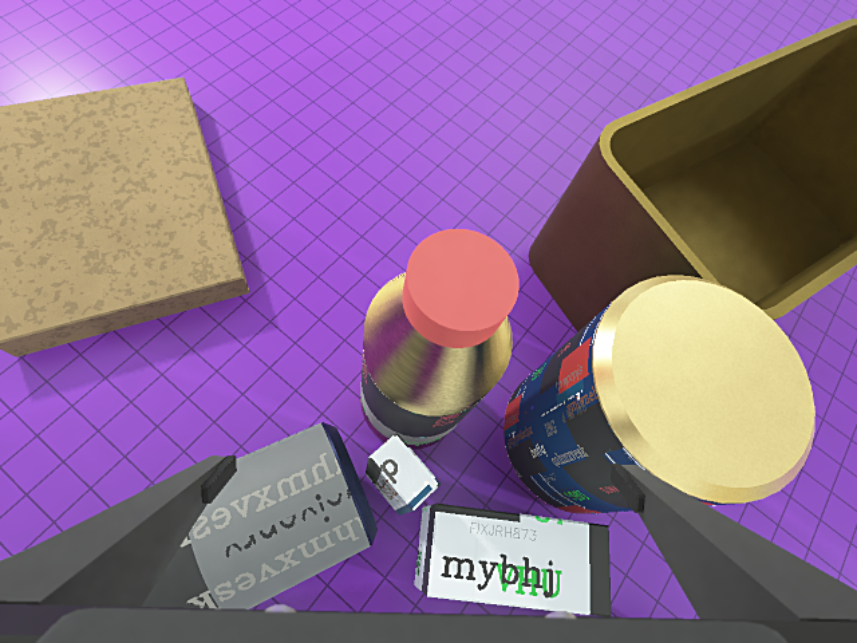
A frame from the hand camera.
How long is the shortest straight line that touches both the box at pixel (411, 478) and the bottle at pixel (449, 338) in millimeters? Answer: 5
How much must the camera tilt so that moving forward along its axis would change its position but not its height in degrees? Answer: 66
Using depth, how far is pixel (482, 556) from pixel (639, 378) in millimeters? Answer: 91
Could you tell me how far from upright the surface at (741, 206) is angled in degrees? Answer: 90
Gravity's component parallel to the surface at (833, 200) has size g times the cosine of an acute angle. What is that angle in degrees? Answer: 0
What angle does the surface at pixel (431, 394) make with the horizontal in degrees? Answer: 65
